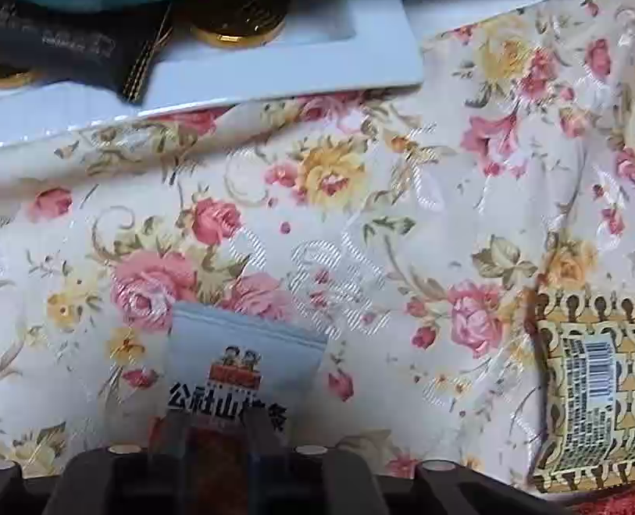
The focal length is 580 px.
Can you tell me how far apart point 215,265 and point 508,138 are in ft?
0.384

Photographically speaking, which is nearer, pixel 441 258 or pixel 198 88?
pixel 198 88

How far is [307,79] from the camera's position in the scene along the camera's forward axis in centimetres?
18.5

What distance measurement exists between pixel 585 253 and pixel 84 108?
7.22 inches

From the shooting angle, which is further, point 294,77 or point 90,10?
point 294,77

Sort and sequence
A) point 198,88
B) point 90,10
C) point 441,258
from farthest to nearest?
1. point 441,258
2. point 198,88
3. point 90,10

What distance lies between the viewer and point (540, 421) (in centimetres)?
18.9

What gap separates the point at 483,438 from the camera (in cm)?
18.4

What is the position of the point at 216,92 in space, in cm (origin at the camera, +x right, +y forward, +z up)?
(-3.1, 17.7, 5.3)

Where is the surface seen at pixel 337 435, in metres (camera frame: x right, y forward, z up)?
(0.007, 0.177, -0.055)

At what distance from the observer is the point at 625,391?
0.178m

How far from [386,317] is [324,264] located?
0.086 feet

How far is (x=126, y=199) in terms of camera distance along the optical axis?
0.183m

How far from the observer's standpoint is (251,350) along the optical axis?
177 millimetres

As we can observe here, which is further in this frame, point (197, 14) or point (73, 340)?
point (197, 14)

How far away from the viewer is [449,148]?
0.204 m

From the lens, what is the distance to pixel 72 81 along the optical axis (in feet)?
0.563

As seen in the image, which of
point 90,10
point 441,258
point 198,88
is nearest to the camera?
point 90,10

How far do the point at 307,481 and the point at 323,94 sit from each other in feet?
0.416

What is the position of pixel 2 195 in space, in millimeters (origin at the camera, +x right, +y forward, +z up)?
(-96, 160, 20)

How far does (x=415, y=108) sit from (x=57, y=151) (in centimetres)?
12.2

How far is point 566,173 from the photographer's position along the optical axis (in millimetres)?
203

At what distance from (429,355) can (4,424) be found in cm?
13.9
